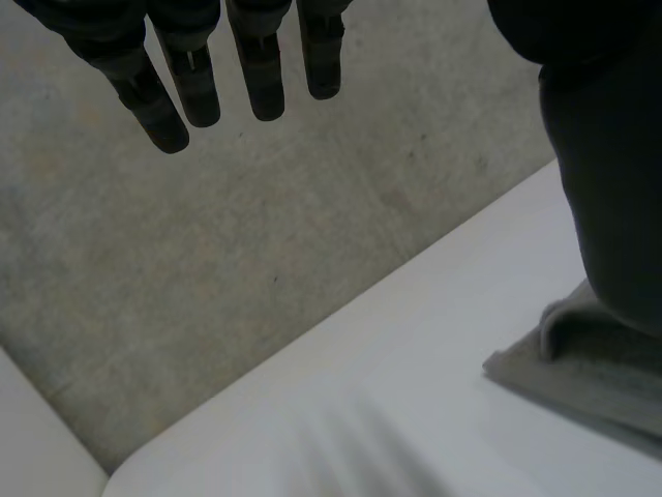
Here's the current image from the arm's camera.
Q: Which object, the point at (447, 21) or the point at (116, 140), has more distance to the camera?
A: the point at (447, 21)
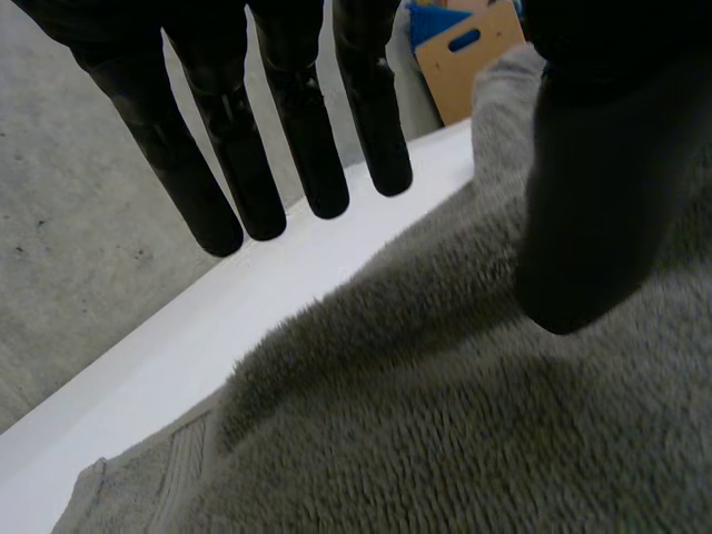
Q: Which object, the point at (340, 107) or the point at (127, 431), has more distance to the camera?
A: the point at (340, 107)
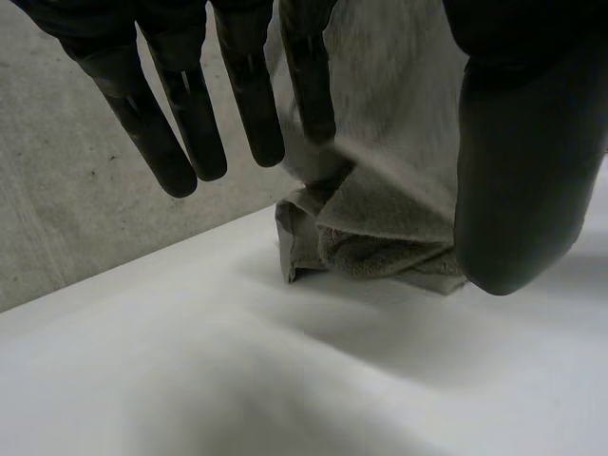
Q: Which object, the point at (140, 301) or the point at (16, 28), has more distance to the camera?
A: the point at (16, 28)
